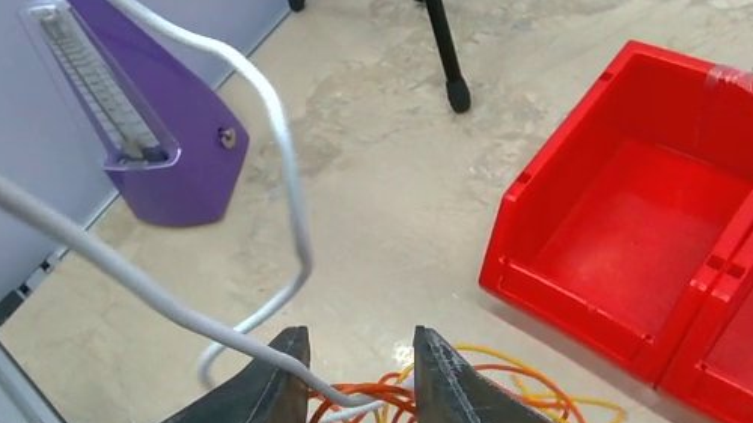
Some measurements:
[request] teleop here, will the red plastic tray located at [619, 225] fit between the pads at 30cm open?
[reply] yes
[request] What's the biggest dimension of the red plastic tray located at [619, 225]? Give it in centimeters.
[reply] 17.6cm
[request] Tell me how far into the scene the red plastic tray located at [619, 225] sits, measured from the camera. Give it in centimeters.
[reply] 40.2cm
